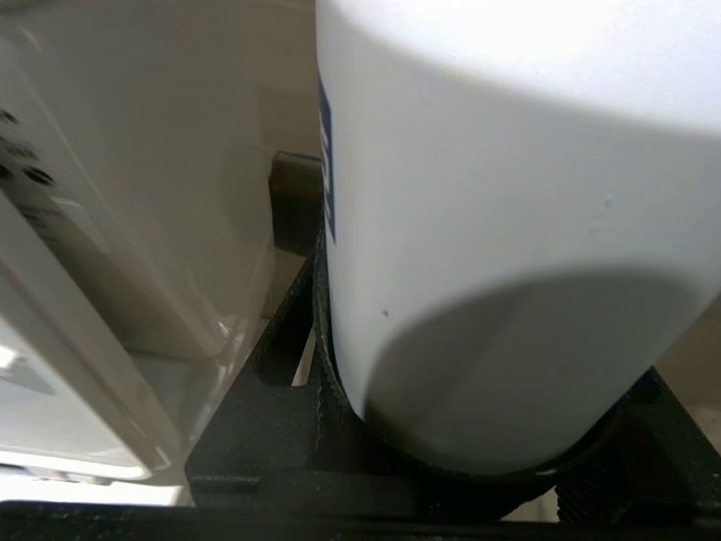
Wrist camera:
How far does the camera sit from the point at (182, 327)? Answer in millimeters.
Estimated at 314 millimeters.
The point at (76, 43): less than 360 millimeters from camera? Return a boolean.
true
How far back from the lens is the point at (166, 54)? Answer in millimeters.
I'd say 211 millimeters.
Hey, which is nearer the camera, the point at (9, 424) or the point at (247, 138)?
I'd say the point at (9, 424).
